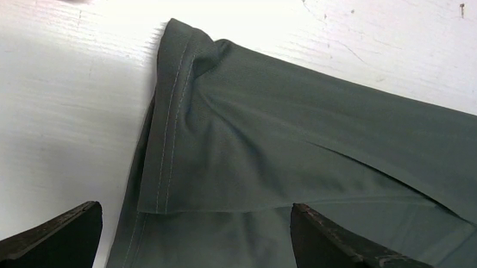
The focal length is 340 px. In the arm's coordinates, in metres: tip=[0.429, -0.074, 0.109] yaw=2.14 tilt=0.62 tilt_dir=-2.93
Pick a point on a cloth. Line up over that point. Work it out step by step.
Cloth: pixel (252, 134)
Going straight down, the gripper lands at: (169, 160)
Gap right in the picture ≈ 0.061 m
Gap up in the picture ≈ 0.013 m
Picture right, in the arm's axes = (cos(yaw), sin(yaw)) = (cos(2.14), sin(2.14)) = (-0.539, 0.842)
Picture up, in the arm's axes = (-sin(yaw), cos(yaw)) = (-0.842, -0.539)
Move = gap right × picture right + gap up × picture up = 0.061 × (-0.539, 0.842) + 0.013 × (-0.842, -0.539) = (-0.044, 0.044) m
New position = tip + move = (0.429, -0.074) + (-0.044, 0.044) = (0.385, -0.030) m
Length of the move = √((-0.044)² + 0.044²) = 0.062 m
Already lined up (within 0.02 m)? 0.062 ≥ 0.02, so no
